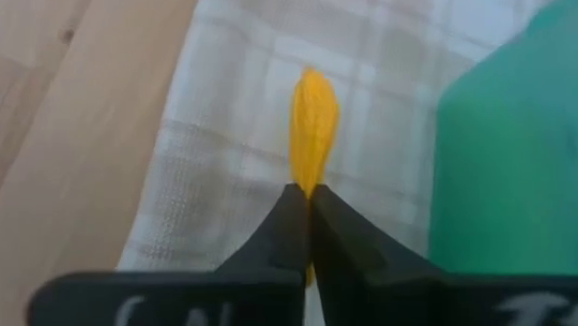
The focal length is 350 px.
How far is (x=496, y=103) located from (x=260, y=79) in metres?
0.078

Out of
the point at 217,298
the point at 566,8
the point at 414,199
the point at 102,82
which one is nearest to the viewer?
the point at 217,298

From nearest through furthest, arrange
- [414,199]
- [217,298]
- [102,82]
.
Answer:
[217,298] → [102,82] → [414,199]

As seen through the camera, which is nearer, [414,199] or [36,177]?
[36,177]

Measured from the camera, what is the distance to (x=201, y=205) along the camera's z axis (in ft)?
0.367

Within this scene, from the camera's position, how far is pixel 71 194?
109 millimetres

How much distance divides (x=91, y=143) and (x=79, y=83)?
0.071 feet

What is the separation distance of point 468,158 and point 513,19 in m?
0.100

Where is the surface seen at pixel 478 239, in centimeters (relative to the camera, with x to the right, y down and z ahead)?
(5.7, 2.3, 10.6)

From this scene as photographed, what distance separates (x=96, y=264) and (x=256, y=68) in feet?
0.279

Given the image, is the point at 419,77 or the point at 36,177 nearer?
the point at 36,177

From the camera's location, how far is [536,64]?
0.097 m

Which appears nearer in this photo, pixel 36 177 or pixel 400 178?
pixel 36 177

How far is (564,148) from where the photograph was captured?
85 millimetres

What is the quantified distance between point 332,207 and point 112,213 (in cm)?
7.3

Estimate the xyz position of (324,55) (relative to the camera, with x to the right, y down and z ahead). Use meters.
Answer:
(0.014, -0.043, 0.138)

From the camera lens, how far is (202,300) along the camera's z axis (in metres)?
0.035

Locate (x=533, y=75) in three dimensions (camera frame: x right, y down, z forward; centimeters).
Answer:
(6.8, -2.4, 9.8)

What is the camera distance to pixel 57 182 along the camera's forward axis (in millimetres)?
109

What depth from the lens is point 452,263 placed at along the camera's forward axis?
0.117m

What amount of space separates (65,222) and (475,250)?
0.418 feet

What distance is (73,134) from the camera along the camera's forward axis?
112 mm

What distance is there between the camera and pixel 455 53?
0.158 meters
